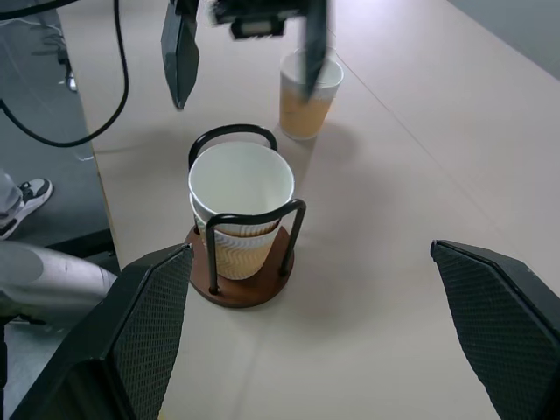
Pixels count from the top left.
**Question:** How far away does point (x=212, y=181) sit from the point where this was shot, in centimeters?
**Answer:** Depth: 25.4 cm.

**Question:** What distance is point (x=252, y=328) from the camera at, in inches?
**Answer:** Point (x=252, y=328) sits about 11.6 in away.

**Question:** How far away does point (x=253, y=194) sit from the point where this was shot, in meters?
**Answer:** The camera is 0.264 m from point (x=253, y=194).

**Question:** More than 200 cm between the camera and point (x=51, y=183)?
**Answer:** No.

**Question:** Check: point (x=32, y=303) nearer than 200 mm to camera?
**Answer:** No.

